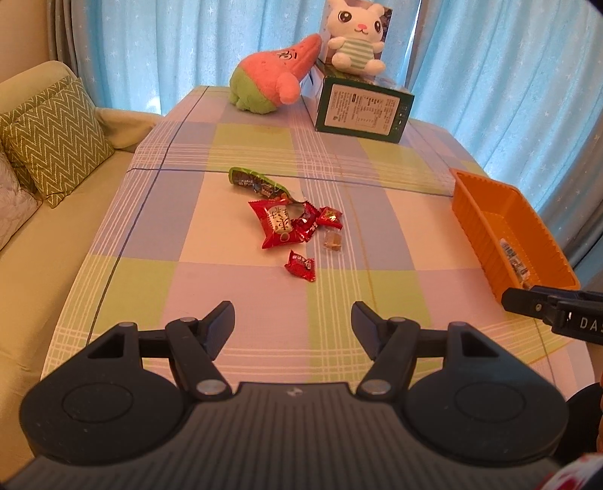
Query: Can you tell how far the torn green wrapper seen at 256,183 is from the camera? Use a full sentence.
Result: The range from the camera to the torn green wrapper seen at 256,183 is 380mm.
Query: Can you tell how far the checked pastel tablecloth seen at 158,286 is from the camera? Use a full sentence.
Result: The range from the camera to the checked pastel tablecloth seen at 158,286 is 277mm.
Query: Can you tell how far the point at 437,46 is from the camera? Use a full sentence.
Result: The range from the camera to the point at 437,46 is 669mm.
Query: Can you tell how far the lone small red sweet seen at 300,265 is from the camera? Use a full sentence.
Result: The range from the camera to the lone small red sweet seen at 300,265 is 306mm.
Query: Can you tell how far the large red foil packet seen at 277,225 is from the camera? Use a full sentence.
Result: The range from the camera to the large red foil packet seen at 277,225 is 326mm.
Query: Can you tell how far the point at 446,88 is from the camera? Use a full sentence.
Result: The range from the camera to the point at 446,88 is 745mm.
